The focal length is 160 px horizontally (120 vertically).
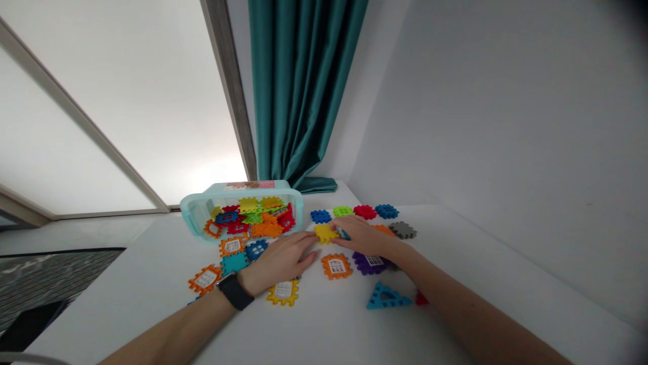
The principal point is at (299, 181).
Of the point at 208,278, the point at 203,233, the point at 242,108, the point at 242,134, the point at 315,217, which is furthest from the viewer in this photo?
the point at 242,134

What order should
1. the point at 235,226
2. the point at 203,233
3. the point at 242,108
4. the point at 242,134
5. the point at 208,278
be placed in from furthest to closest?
1. the point at 242,134
2. the point at 242,108
3. the point at 235,226
4. the point at 203,233
5. the point at 208,278

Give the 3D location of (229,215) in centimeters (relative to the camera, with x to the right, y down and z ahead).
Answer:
(-18.6, 11.9, 41.7)

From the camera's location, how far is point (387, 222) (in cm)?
44.4

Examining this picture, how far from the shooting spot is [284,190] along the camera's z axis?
352mm

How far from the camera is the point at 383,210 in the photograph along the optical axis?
47.8 centimetres

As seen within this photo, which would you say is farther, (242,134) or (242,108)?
(242,134)

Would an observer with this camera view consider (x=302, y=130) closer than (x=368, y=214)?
No

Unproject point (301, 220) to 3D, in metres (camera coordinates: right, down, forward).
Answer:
(0.004, 0.117, 0.366)

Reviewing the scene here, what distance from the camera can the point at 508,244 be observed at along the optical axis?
410 millimetres

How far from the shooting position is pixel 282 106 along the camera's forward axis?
2.156 ft

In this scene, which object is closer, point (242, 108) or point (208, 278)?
point (208, 278)

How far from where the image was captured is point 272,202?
45.8 cm

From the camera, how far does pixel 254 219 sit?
45.6 centimetres

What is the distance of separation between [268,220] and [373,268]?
0.875 feet

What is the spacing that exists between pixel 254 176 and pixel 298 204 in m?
0.77

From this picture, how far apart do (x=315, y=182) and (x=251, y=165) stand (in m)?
0.45

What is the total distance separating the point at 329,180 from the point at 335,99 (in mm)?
618

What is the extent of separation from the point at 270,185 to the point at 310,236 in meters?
0.18

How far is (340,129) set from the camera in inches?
39.31

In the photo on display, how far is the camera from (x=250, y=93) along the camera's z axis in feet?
2.42

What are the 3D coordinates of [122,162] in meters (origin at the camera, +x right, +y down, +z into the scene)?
(-1.099, -0.156, 0.979)

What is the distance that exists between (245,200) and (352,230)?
29.0cm
